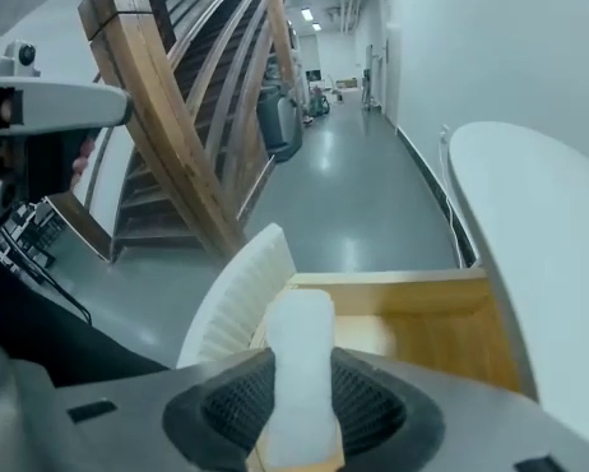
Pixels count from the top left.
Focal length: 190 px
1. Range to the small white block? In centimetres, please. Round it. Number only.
10
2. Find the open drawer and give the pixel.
column 445, row 334
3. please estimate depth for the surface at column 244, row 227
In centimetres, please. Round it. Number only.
131
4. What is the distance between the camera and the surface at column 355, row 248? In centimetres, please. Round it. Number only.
103
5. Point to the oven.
Can't see any oven
